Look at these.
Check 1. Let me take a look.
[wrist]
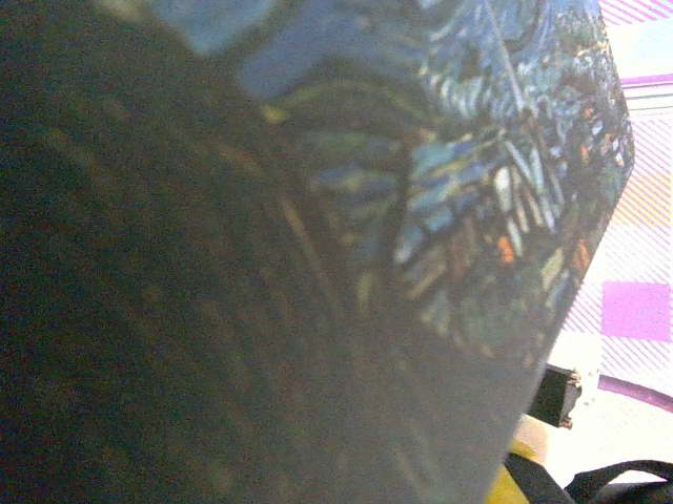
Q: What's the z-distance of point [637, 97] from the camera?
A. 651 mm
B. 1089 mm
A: A.
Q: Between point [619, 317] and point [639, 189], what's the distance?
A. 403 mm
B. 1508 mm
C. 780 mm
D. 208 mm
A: D.
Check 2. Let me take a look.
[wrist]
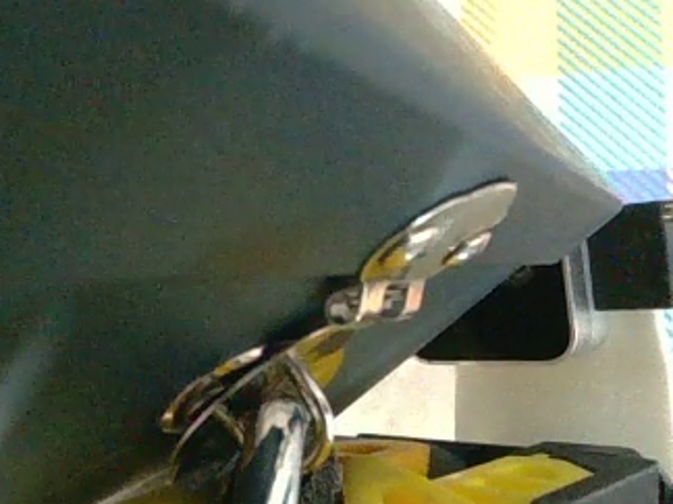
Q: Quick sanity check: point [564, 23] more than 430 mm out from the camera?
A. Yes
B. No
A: A.
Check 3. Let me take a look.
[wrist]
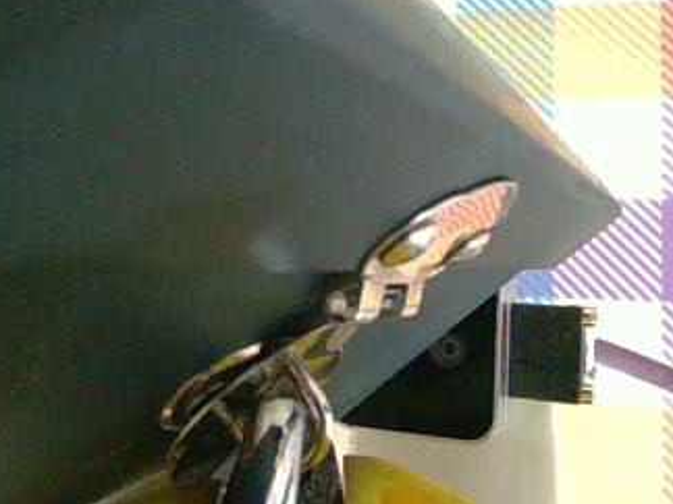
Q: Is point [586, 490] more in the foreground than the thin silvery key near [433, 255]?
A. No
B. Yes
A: A.
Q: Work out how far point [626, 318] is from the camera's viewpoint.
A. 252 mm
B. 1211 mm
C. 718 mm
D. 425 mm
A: C.
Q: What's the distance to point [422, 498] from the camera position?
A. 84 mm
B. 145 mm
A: A.
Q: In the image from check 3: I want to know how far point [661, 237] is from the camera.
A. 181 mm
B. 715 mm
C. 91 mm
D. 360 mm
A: B.
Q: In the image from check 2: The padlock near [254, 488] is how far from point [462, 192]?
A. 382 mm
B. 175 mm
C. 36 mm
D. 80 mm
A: C.
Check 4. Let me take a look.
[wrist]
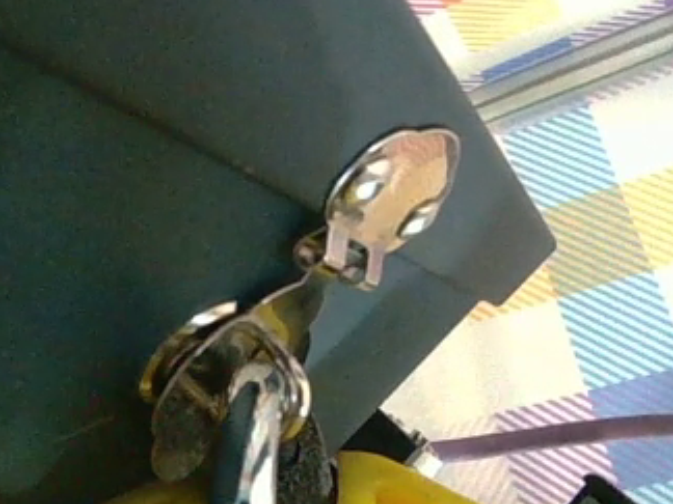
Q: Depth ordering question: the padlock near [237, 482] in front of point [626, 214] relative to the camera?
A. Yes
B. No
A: A.
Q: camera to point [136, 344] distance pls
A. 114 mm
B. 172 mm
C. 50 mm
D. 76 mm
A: D.
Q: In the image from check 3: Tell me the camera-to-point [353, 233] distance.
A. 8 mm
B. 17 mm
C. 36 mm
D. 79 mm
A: D.
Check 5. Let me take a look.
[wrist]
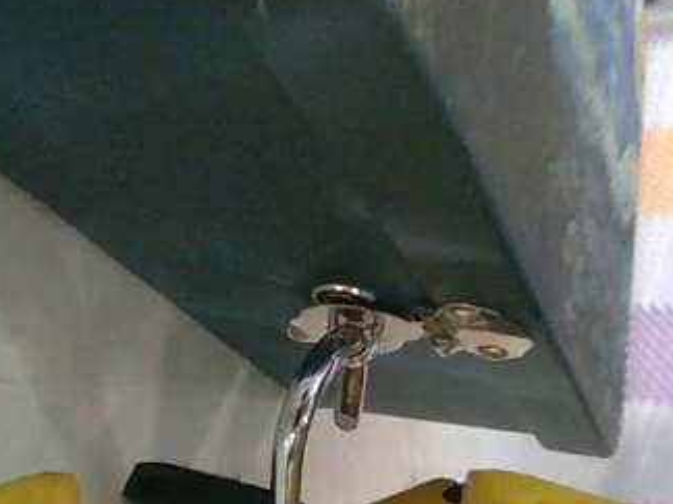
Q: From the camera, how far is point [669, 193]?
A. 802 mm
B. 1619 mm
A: A.
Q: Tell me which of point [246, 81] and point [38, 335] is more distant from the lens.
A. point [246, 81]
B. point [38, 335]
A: B.
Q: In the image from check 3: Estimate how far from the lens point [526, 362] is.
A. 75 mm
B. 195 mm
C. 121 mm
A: B.
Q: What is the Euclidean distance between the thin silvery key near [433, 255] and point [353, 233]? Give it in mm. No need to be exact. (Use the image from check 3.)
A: 16 mm.
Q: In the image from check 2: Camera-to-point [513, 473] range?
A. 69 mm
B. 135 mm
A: B.
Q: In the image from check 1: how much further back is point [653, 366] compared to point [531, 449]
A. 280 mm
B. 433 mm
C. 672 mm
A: B.
